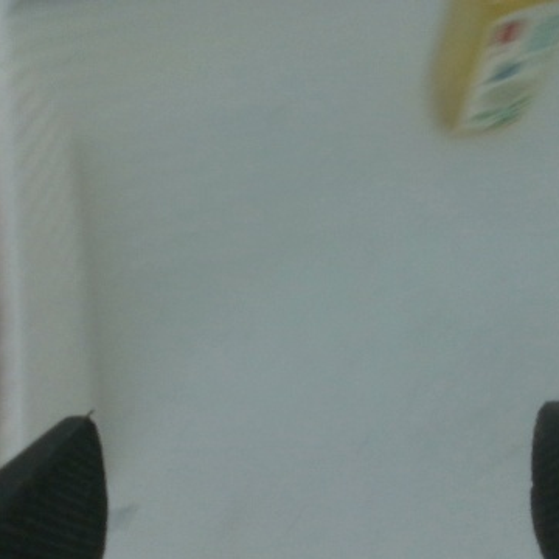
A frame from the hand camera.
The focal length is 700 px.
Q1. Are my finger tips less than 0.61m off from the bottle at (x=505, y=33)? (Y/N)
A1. Y

